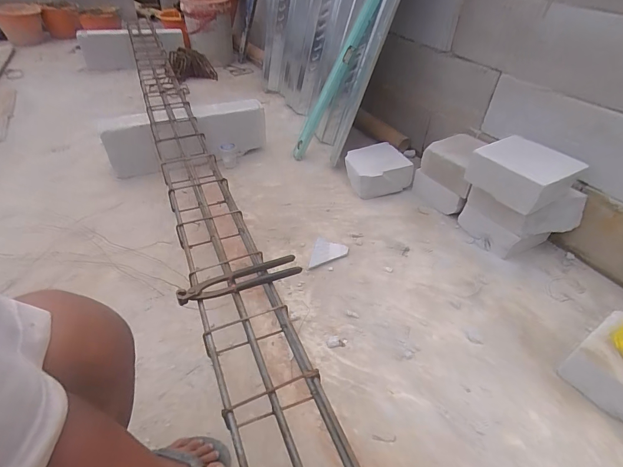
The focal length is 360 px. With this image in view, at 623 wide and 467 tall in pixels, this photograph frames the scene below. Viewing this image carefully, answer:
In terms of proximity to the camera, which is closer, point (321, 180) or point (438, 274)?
point (438, 274)

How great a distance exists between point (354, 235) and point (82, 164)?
4.601 ft

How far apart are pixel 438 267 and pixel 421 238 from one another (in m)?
0.149

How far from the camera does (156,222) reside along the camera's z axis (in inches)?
51.39

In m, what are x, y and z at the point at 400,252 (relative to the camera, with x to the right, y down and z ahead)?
(0.293, 0.063, 1.186)

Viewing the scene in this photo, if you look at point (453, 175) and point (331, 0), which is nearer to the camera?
point (453, 175)

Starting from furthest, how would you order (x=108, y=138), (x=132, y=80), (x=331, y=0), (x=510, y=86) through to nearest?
(x=132, y=80) > (x=331, y=0) > (x=108, y=138) > (x=510, y=86)

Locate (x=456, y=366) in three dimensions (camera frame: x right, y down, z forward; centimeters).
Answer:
(35.2, 32.2, 86.9)

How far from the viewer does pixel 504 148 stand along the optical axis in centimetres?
104.8

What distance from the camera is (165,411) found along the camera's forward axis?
0.754 m

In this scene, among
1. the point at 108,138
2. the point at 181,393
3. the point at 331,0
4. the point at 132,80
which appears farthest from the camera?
the point at 132,80

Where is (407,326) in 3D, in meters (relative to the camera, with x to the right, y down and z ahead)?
(0.255, 0.247, 0.956)

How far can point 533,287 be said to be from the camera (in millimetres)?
1064

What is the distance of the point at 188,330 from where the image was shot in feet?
3.044

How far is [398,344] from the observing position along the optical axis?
2.993 ft

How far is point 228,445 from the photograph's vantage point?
0.725 meters

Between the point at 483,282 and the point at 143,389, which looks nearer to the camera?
the point at 143,389

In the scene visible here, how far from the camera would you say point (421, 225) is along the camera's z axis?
1.304m

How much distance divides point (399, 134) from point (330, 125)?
33.9cm

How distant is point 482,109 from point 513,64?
0.833ft

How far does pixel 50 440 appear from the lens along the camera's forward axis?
0.257 meters

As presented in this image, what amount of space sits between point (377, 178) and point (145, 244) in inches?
33.30

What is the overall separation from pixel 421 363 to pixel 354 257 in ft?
1.291
